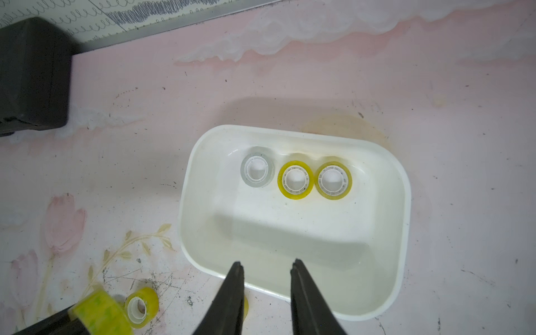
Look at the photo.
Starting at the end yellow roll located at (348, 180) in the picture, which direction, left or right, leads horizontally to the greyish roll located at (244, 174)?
Left
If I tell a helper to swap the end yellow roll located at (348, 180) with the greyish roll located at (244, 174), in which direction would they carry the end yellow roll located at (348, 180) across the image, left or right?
Left
